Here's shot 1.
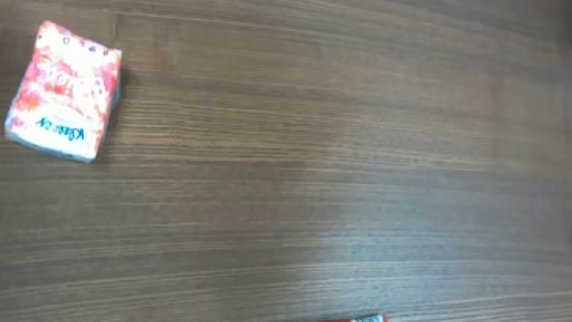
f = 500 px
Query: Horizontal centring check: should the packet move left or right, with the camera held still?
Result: right
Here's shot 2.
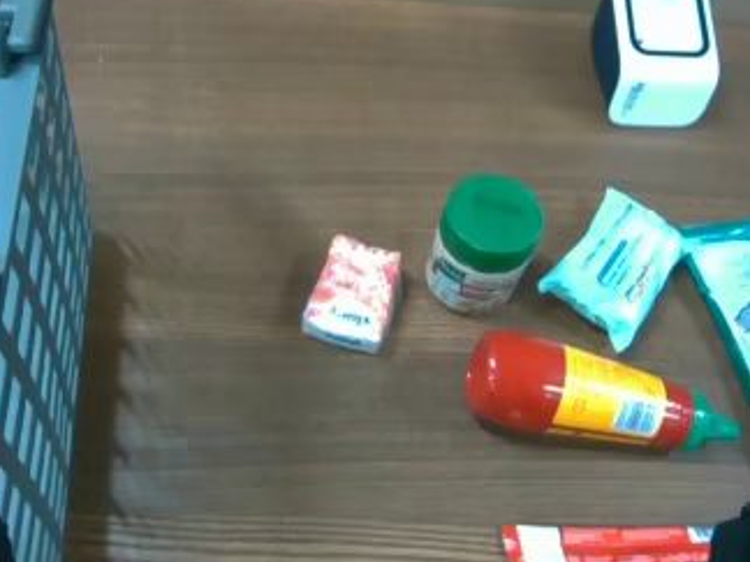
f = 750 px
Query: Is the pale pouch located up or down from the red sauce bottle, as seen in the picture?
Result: up
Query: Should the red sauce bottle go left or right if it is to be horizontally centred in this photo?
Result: left
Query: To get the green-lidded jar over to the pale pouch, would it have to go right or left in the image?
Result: right
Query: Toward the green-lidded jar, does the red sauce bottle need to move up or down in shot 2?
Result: up
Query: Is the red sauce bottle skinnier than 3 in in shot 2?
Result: Yes.
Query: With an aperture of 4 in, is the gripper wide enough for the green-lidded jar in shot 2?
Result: Yes.
